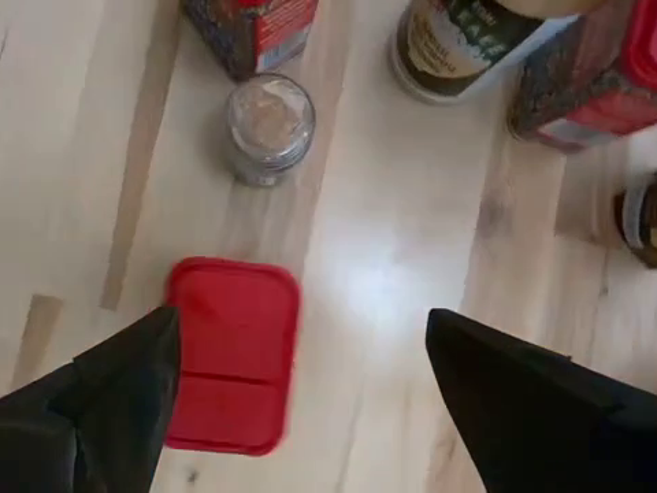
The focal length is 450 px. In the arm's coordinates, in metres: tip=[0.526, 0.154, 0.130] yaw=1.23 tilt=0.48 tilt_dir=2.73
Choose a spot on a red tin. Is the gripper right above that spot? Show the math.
Red tin: pixel (230, 352)
Going straight down, the gripper lands at: (290, 317)
Offset right in the image ≈ -0.021 m
Offset up in the image ≈ -0.013 m
Image right, in the arm's axes = (cos(yaw), sin(yaw)) = (cos(1.23), sin(1.23)) = (0.334, 0.942)
Image up, in the arm's axes = (-sin(yaw), cos(yaw)) = (-0.942, 0.334)
Move = offset right × image right + offset up × image up = -0.021 × (0.334, 0.942) + (-0.013) × (-0.942, 0.334) = (0.005, -0.024) m
New position = tip + move = (0.526, 0.154) + (0.005, -0.024) = (0.531, 0.130) m
Distance to move = √(0.005² + (-0.024)²) = 0.025 m
Lined up (within 0.02 m)? 0.025 ≥ 0.02, so no
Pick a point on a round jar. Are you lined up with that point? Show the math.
Round jar: pixel (466, 40)
Going straight down, the gripper lands at: (290, 317)
Offset right in the image ≈ 0.076 m
Offset up in the image ≈ 0.115 m
Image right, in the arm's axes = (cos(yaw), sin(yaw)) = (cos(1.23), sin(1.23)) = (0.334, 0.942)
Image up, in the arm's axes = (-sin(yaw), cos(yaw)) = (-0.942, 0.334)
Move = offset right × image right + offset up × image up = 0.076 × (0.334, 0.942) + 0.115 × (-0.942, 0.334) = (-0.083, 0.110) m
New position = tip + move = (0.526, 0.154) + (-0.083, 0.110) = (0.443, 0.264) m
Distance to move = √((-0.083)² + 0.110²) = 0.138 m
Lined up (within 0.02 m)? 0.138 ≥ 0.02, so no
